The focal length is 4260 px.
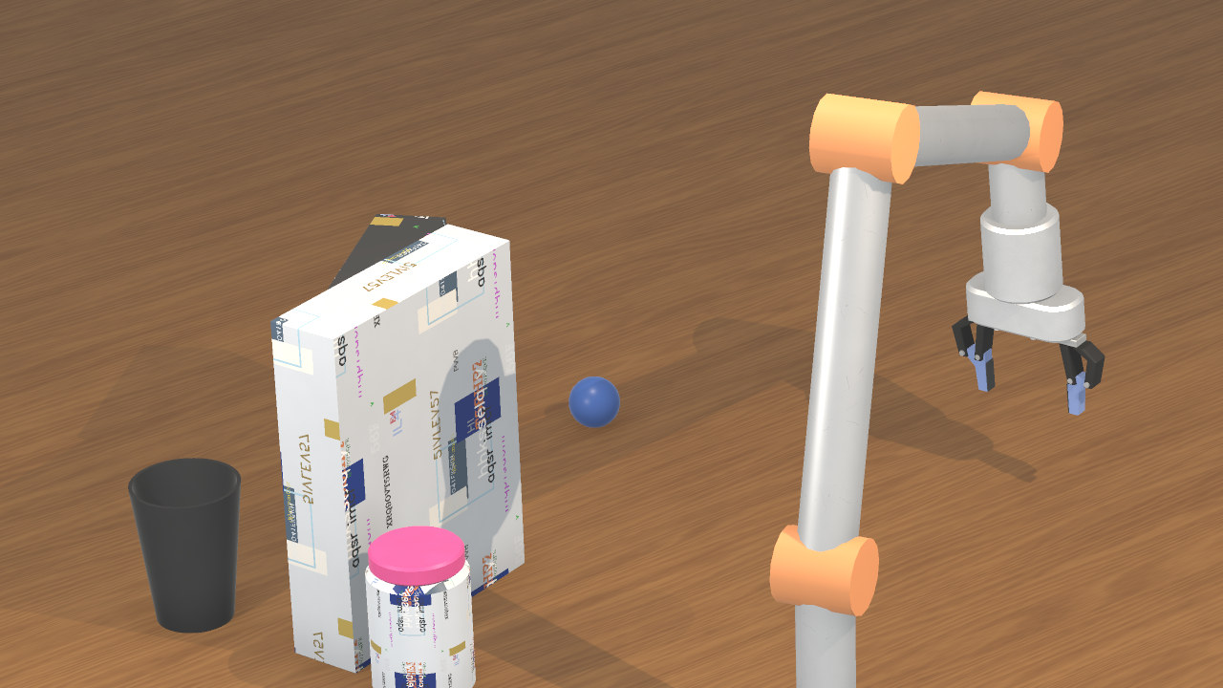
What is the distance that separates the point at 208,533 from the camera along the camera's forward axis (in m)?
3.210

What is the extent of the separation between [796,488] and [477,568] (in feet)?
0.989

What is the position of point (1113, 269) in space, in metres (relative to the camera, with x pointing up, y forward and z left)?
(0.066, 3.811, -0.449)

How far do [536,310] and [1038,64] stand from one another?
0.749 m

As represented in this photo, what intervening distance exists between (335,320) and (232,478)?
21.3cm

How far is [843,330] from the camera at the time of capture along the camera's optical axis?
2.943 m

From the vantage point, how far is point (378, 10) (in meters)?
4.481

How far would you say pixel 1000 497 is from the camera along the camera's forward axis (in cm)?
341.3

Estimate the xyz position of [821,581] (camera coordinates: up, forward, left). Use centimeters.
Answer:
(-16.5, 296.8, -14.6)

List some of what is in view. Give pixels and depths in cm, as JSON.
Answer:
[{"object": "box", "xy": [396, 427], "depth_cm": 315.7}, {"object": "ball", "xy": [594, 401], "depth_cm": 352.7}]

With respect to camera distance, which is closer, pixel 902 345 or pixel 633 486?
pixel 633 486

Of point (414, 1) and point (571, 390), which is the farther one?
point (414, 1)

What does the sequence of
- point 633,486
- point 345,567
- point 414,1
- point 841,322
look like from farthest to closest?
point 414,1 > point 633,486 > point 345,567 > point 841,322

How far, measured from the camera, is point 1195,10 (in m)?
4.400

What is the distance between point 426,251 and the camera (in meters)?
3.205

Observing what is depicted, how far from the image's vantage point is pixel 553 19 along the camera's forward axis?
14.568 feet

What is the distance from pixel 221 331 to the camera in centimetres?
375.6

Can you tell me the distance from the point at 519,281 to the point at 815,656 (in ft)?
2.966
